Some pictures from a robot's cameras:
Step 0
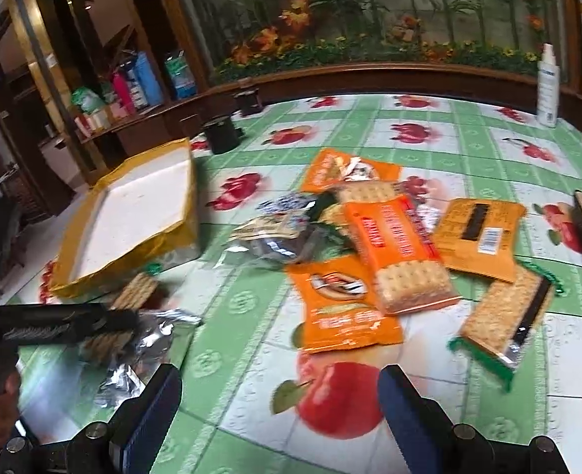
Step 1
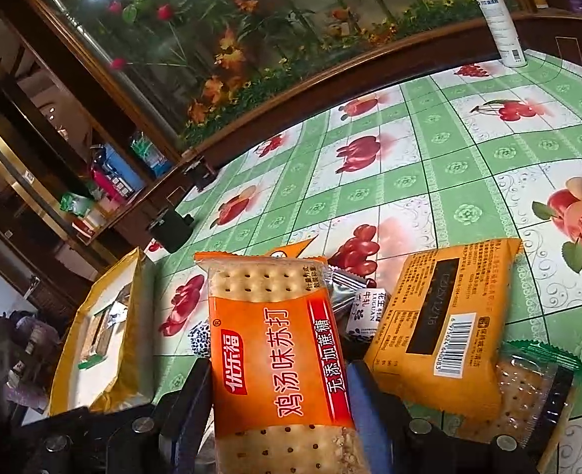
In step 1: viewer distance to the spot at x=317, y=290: 5.5 inches
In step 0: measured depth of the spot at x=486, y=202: 9.3 inches
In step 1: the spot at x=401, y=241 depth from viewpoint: 8.8 inches
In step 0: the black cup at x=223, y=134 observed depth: 20.1 inches
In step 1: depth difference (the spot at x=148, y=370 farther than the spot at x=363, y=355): 4.3 inches
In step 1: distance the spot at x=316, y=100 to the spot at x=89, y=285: 144.2 inches
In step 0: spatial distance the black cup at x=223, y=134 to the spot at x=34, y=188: 147.5 inches
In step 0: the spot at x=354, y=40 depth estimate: 45.5 inches
